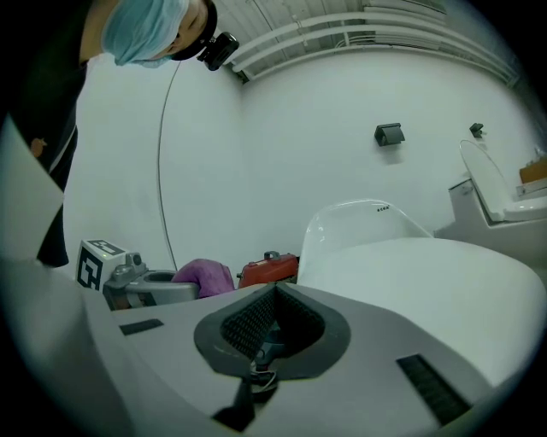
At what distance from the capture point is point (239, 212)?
0.914 meters

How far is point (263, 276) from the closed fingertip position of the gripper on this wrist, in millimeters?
441

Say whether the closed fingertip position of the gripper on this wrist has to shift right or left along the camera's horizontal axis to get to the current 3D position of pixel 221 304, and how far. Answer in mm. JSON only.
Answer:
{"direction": "left", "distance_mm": 27}

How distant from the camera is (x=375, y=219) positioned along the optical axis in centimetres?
40.2

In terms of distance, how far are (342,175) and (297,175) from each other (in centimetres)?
31.0

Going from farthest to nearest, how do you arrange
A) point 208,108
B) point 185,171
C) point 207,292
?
1. point 208,108
2. point 185,171
3. point 207,292

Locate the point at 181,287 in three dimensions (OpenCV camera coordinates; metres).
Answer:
(-0.126, 0.093, 0.138)

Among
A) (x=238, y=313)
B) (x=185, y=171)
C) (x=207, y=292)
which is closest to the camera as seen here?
(x=238, y=313)

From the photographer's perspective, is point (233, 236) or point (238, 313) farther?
point (233, 236)

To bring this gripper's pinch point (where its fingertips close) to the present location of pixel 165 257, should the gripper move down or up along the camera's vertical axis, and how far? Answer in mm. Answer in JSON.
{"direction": "down", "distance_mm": 112}

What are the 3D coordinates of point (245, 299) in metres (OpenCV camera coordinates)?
(-0.021, 0.057, 0.080)

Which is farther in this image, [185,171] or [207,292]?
[185,171]

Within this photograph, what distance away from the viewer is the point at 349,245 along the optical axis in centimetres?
41.5

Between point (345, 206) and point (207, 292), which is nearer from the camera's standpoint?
point (207, 292)

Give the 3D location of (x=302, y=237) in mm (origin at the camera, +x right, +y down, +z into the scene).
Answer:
(179, 134, 853)

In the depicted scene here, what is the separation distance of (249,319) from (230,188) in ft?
2.935

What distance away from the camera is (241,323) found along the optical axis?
0.061 m

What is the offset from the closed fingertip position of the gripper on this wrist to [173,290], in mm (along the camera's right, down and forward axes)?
(-125, 42, 23)

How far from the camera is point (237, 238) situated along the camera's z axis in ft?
2.772

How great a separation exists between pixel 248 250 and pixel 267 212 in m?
0.318

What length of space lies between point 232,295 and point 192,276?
0.114 metres

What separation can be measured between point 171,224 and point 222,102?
1.155 meters

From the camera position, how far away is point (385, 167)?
65.2cm

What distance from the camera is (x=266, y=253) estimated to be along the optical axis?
0.654 m

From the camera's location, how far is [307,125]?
88.4cm

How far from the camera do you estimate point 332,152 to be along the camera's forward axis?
80.0cm

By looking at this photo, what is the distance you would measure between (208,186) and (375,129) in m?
1.195
